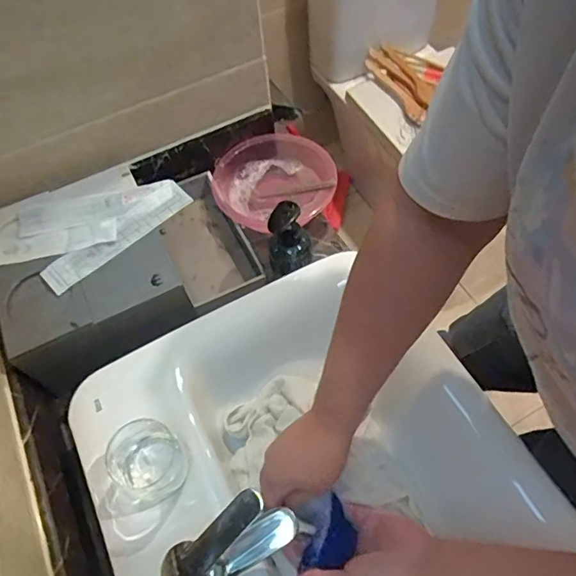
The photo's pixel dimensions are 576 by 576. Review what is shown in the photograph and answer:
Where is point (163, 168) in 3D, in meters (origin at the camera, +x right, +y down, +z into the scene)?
(-0.214, -0.206, 0.848)

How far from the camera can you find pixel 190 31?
0.705 meters

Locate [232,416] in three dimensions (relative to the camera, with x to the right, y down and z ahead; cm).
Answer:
(-7.4, 17.3, 66.0)

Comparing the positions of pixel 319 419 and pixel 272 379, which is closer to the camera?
pixel 319 419

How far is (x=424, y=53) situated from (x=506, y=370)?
3.708 feet

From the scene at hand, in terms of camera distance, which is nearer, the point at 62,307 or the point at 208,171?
the point at 62,307

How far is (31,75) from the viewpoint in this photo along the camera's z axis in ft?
2.070

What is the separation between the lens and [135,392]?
613 mm

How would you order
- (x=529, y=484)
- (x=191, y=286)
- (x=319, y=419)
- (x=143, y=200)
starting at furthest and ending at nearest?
(x=191, y=286) → (x=143, y=200) → (x=529, y=484) → (x=319, y=419)

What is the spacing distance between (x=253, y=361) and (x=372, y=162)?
1314mm

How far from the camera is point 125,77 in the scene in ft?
2.308

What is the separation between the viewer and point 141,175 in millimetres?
836

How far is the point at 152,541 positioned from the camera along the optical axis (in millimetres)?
515

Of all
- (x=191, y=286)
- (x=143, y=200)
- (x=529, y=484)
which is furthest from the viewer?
(x=191, y=286)

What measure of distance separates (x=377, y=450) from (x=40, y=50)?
644mm

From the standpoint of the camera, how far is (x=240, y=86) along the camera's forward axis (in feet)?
2.685

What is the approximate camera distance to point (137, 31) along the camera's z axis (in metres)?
0.662

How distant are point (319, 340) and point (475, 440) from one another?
23.2cm

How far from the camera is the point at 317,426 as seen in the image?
480 mm

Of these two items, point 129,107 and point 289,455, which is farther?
point 129,107

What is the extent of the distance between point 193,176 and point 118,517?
54.5 centimetres

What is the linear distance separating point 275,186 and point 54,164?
1.164ft

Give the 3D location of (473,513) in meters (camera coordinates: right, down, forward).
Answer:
(0.207, 0.252, 0.551)
